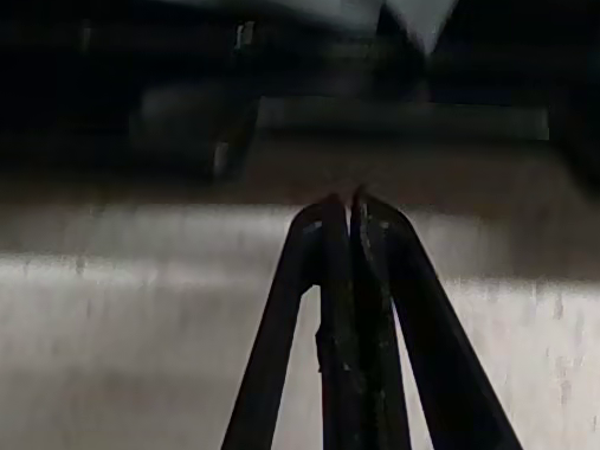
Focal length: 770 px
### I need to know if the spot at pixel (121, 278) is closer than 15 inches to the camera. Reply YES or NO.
YES

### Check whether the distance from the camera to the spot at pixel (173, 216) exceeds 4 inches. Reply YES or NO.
YES

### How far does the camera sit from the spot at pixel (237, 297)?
~6.5 inches

